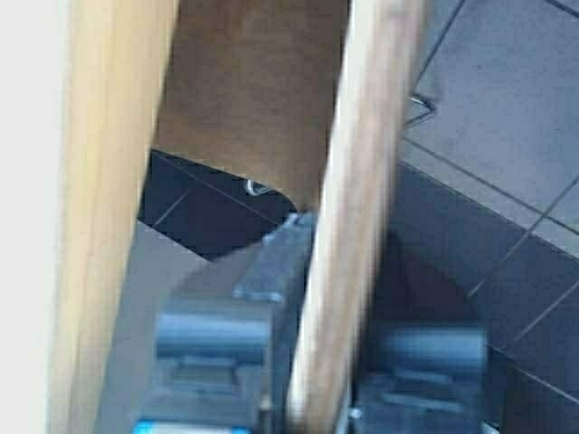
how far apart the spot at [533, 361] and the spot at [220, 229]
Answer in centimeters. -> About 64.7 cm.
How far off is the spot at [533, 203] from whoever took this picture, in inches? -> About 36.3 in.
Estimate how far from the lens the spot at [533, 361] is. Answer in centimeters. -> About 112.5 cm.
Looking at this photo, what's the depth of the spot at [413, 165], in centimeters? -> About 95.0 cm.
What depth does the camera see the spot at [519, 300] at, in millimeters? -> About 1049 mm.
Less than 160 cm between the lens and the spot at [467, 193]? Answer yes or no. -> Yes.
